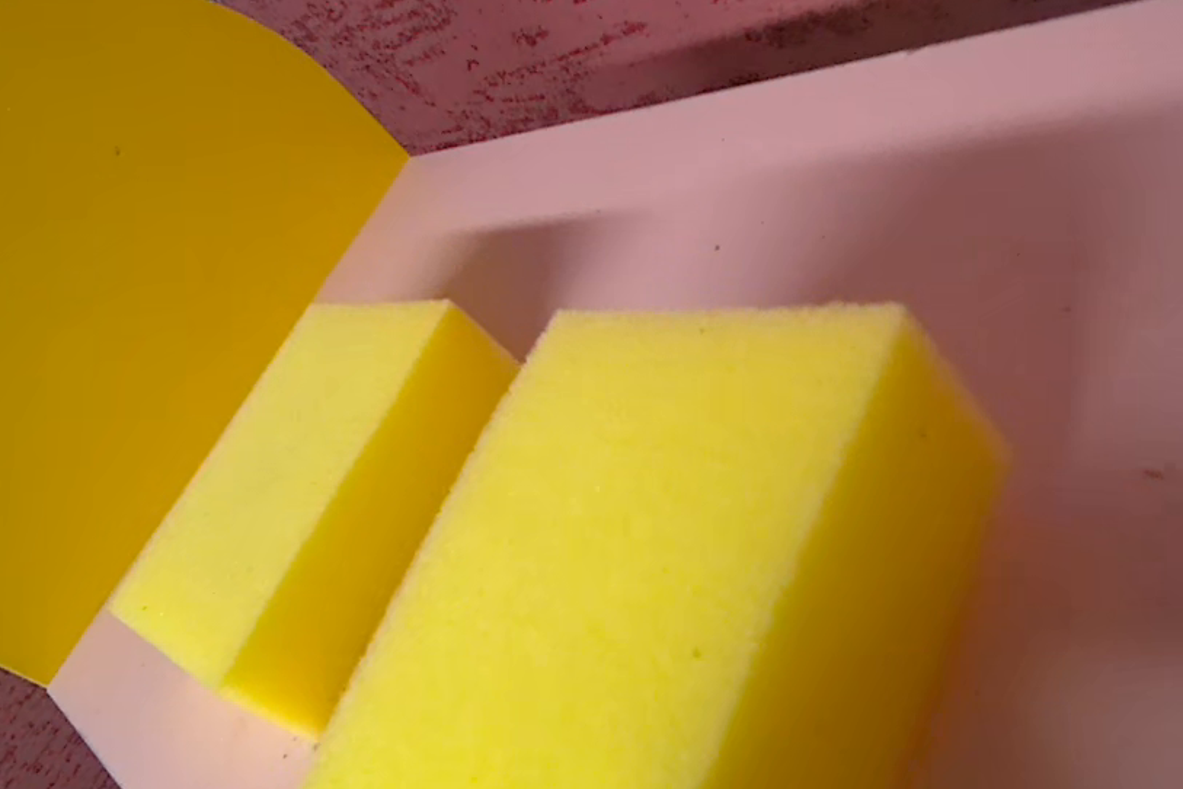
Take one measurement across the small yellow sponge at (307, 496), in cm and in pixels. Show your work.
Actual size ≈ 8.4 cm
Edge pixels: (206, 682), (411, 305)
Size in pixels = √((411 - 206)² + (682 - 305)²) = 429 px
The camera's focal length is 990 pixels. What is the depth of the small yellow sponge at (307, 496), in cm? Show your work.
Distance = focal length · actual size / size in pixels = 990 · 8.4 / 429 = 19.4 cm
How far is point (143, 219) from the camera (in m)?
0.305
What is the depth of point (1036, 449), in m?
0.136
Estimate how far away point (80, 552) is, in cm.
29.9
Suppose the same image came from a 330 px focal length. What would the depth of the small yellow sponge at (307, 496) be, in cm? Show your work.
Distance = focal length · actual size / size in pixels = 330 · 8.4 / 429 = 6.5 cm
